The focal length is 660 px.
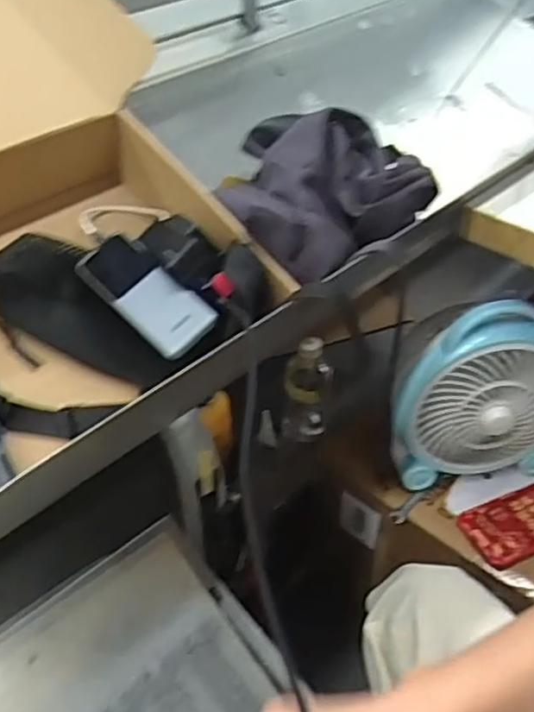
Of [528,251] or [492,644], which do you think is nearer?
[492,644]

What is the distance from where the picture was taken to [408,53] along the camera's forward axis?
1.088 metres

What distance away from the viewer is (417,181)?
0.607 meters

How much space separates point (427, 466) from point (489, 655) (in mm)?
474

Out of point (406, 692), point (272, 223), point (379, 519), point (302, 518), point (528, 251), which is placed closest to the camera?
point (406, 692)

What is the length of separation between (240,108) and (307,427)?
513mm

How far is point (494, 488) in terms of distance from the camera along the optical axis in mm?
874

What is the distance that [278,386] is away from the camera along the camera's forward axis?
3.582ft

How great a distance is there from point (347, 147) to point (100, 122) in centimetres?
25.9

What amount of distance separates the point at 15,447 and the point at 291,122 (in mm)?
429

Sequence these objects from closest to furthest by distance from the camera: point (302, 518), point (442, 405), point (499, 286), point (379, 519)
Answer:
point (442, 405) < point (379, 519) < point (302, 518) < point (499, 286)

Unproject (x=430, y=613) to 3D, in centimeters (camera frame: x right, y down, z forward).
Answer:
(14.9, 23.6, 62.2)

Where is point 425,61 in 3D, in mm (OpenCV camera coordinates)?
(268, -499, 1122)

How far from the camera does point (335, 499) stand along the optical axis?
98.7cm

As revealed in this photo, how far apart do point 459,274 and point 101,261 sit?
1.002 metres

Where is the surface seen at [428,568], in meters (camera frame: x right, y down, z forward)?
(0.158, 0.208, 0.663)

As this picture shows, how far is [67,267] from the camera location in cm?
58.6

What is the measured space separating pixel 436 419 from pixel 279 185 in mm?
337

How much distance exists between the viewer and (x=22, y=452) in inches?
20.03

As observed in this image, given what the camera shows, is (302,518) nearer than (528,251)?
No

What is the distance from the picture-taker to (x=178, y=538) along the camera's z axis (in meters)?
0.653

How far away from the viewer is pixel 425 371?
75.0 centimetres

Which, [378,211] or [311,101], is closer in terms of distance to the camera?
[378,211]
